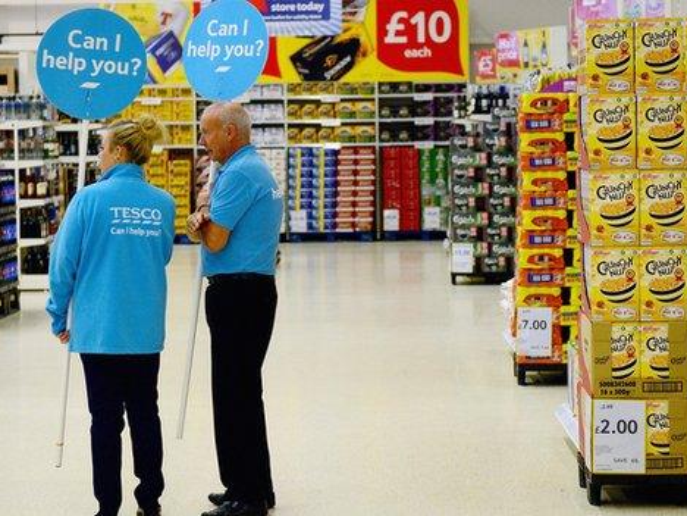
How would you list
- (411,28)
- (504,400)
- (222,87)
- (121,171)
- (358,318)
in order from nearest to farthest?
1. (121,171)
2. (222,87)
3. (504,400)
4. (358,318)
5. (411,28)

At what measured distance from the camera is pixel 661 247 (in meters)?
5.51

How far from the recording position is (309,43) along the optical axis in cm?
2051

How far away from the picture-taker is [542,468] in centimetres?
628

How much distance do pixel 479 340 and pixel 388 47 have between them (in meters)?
10.8

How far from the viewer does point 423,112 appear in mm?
21001

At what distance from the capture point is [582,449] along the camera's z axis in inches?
229

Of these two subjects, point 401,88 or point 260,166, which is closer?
point 260,166

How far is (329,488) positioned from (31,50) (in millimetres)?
14653

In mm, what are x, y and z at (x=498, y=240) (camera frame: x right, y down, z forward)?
(1591, -181, 14175)

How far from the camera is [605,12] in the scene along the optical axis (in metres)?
7.75

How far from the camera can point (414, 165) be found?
20893 millimetres

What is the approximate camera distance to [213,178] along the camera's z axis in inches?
215

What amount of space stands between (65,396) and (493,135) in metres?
7.87

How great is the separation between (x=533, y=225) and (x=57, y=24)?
366 centimetres

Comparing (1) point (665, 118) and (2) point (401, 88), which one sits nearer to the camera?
(1) point (665, 118)

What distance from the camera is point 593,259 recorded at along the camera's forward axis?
218 inches

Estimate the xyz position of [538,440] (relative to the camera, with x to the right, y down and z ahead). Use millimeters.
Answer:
(971, 909, 6886)

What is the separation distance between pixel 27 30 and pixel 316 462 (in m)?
18.5

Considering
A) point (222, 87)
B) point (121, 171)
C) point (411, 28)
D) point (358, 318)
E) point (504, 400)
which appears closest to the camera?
point (121, 171)

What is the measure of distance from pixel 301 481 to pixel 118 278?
1.60 metres

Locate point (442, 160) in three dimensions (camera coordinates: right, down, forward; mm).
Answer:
(1487, -1454, 20716)

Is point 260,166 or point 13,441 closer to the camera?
point 260,166
